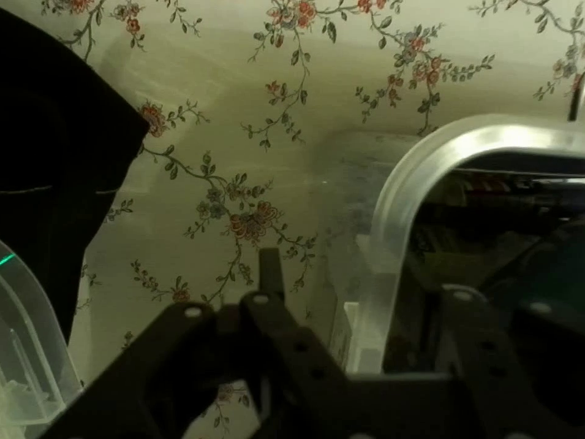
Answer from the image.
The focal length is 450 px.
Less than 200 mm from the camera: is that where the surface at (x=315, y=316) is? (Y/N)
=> N
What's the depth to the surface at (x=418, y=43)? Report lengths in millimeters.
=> approx. 381 mm
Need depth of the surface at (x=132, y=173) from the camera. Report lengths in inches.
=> approx. 14 in
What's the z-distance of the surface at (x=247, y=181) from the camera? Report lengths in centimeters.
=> approx. 39 cm
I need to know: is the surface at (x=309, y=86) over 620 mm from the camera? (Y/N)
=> N
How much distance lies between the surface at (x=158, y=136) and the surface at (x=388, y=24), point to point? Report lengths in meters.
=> approx. 0.21 m
